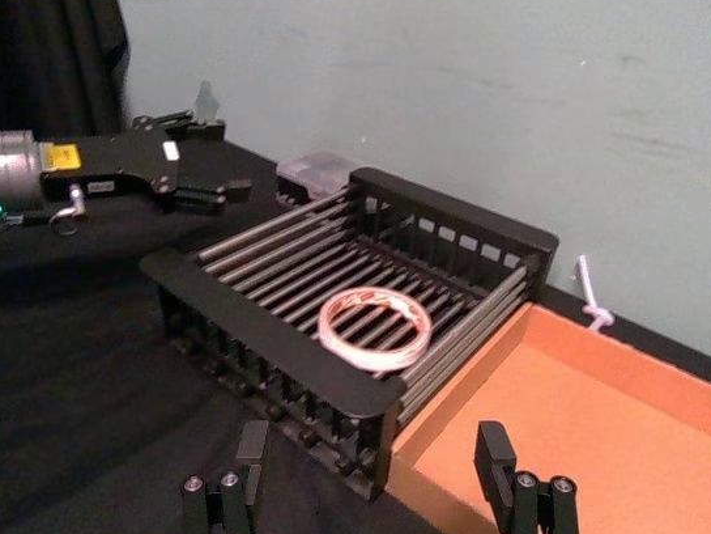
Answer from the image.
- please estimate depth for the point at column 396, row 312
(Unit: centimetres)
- approx. 45.9 centimetres
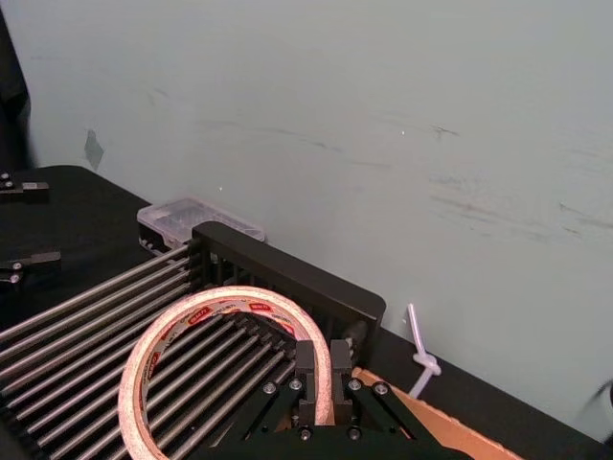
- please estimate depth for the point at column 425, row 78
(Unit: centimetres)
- approx. 31.4 centimetres
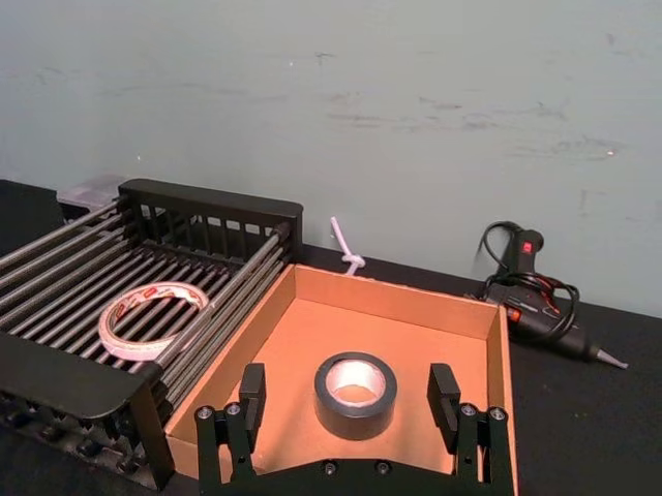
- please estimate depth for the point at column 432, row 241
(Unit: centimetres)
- approx. 46.2 centimetres
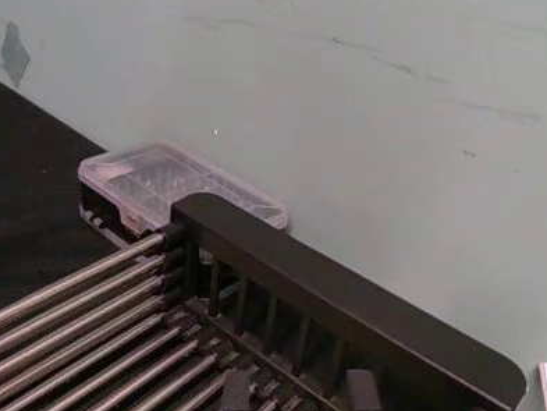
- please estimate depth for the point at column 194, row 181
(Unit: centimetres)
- approx. 43.7 centimetres
